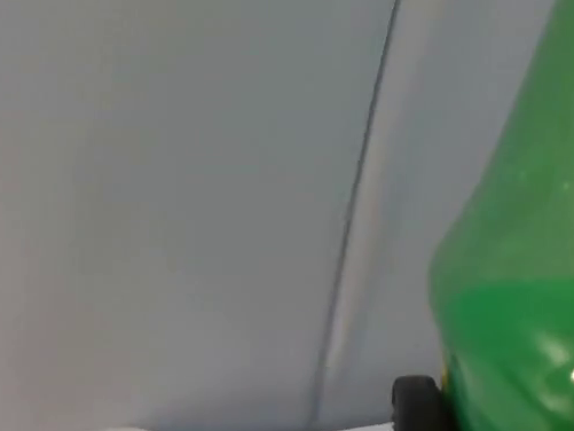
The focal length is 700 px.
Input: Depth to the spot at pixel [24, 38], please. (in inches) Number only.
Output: 10.9
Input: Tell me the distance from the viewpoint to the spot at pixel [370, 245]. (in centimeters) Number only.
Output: 40.3
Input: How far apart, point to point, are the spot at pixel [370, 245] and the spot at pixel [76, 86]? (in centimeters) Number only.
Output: 18.7
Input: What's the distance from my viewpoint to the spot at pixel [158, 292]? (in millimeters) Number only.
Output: 388
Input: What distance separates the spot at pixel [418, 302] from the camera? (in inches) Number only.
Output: 17.7
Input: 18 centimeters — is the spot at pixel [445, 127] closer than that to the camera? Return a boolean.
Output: false
